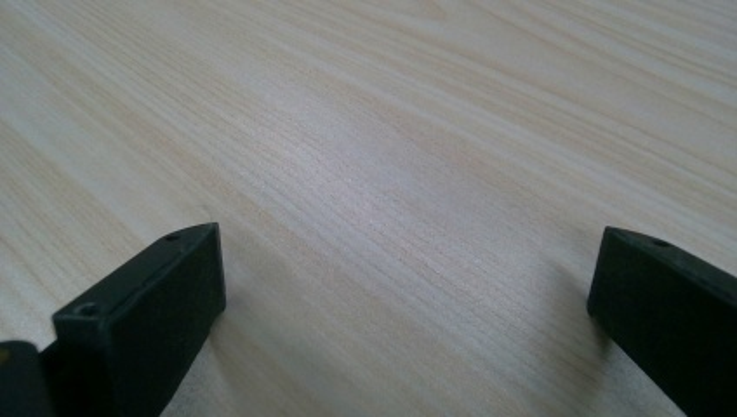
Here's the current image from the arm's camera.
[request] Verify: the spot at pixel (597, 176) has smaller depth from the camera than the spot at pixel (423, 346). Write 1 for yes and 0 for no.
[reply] 0
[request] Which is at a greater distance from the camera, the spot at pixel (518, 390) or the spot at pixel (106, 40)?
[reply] spot at pixel (106, 40)
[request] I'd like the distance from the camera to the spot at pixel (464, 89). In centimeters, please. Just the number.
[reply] 13.1
